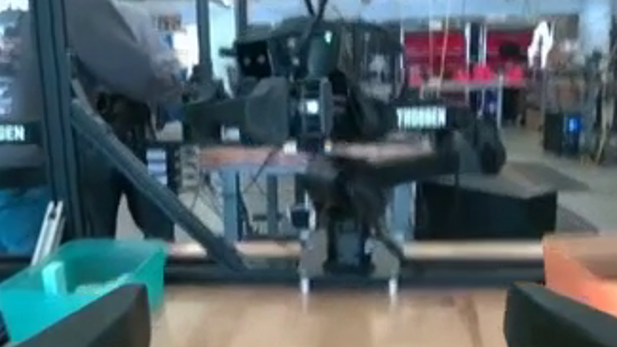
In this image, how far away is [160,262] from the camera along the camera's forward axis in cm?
73.1

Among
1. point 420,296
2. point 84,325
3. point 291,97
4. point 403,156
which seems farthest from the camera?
point 403,156

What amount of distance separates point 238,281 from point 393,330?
223 millimetres

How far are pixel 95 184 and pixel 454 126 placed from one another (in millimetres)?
498

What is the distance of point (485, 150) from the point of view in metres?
0.891

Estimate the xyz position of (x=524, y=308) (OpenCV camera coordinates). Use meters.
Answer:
(0.038, 0.024, 0.107)

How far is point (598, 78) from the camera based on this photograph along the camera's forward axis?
4507mm

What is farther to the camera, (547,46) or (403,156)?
(547,46)

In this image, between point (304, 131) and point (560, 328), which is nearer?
point (560, 328)

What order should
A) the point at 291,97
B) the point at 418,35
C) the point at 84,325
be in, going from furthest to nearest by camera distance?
the point at 418,35
the point at 291,97
the point at 84,325

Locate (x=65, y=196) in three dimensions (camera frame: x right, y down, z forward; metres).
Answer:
(-0.318, 0.030, 0.784)

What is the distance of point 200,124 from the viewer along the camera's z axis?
0.635 metres

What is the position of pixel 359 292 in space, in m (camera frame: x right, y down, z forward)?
(0.059, 0.141, 0.710)

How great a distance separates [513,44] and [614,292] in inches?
164.90

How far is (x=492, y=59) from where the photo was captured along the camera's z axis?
4451 millimetres

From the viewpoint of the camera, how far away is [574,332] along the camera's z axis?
0.090m

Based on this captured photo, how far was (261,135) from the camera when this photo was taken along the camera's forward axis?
0.604 metres

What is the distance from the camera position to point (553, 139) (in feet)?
15.010

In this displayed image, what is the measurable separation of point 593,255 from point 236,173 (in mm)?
1491

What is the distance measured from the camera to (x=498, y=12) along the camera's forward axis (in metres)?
4.415

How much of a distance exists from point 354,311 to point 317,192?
173 millimetres

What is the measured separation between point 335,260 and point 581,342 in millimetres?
692

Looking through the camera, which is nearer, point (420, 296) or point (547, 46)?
point (420, 296)
